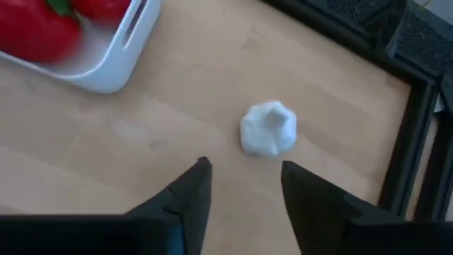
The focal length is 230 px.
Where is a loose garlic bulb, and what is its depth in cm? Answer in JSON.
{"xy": [269, 127], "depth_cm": 21.4}
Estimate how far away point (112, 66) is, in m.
0.172
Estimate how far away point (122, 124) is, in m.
0.229
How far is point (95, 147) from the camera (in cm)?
22.2
